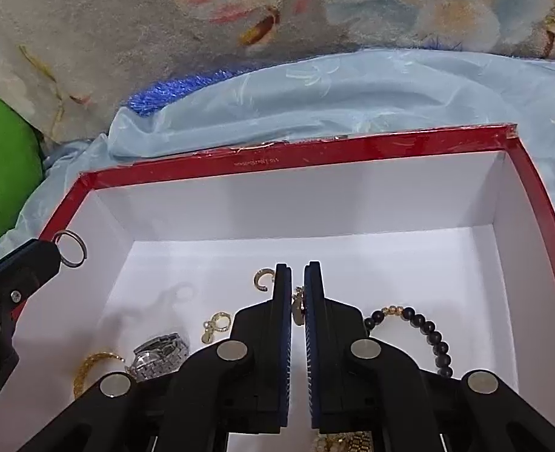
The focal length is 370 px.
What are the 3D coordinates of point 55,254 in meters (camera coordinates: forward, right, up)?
(0.164, -0.111, -0.017)

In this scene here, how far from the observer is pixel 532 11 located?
0.804 feet

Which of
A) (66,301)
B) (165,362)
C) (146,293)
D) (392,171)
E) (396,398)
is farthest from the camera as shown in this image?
(146,293)

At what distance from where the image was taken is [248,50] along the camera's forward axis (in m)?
0.352

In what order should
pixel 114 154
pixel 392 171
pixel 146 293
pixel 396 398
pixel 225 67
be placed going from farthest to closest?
1. pixel 114 154
2. pixel 225 67
3. pixel 146 293
4. pixel 392 171
5. pixel 396 398

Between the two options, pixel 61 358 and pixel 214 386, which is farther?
pixel 61 358

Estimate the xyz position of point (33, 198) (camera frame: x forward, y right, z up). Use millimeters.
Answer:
(456, -351, 30)

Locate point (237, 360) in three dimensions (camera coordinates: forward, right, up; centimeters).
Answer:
(7.9, -0.9, -3.0)

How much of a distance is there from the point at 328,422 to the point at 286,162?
182 millimetres

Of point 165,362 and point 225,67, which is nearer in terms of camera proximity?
point 165,362

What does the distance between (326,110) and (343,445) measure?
27.3 cm

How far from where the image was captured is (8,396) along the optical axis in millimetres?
196

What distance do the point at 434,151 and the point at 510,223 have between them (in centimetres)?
6.6

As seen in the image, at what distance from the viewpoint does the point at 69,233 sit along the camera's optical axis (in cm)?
26.7

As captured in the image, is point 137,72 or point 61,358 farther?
point 137,72

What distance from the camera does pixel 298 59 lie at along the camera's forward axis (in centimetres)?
35.4

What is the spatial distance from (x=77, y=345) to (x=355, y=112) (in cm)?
31.5

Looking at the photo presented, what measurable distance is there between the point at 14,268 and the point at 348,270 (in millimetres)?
207

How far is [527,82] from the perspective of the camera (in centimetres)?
24.9

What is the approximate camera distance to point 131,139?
0.409 m

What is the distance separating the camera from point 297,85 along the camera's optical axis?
0.331 m

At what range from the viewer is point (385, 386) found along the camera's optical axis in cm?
6.9

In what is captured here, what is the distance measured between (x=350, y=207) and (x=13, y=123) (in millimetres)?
506
